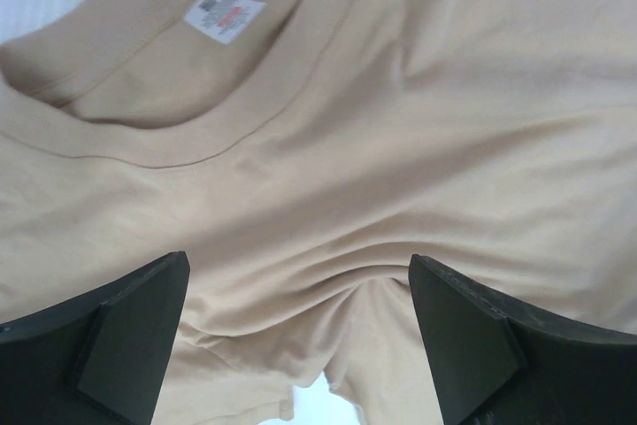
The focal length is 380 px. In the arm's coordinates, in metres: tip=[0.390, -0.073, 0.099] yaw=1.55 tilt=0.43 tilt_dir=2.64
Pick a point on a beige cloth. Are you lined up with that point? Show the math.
Beige cloth: pixel (443, 128)
Where the gripper would land: (267, 176)
Gap right in the picture: about 0.108 m
Gap up in the picture: about 0.023 m
Picture right, in the arm's axes = (cos(yaw), sin(yaw)) = (cos(1.55), sin(1.55)) = (0.021, 1.000)
Picture up, in the arm's axes = (-sin(yaw), cos(yaw)) = (-1.000, 0.021)
Move = gap right * picture right + gap up * picture up = 0.108 * (0.021, 1.000) + 0.023 * (-1.000, 0.021) = (-0.021, 0.108) m
Goal = tip + move = (0.390, -0.073) + (-0.021, 0.108) = (0.369, 0.035) m
Length of the move = sqrt((-0.021)^2 + 0.108^2) = 0.110 m
Lined up (within 0.02 m)? 0.110 >= 0.02, so no
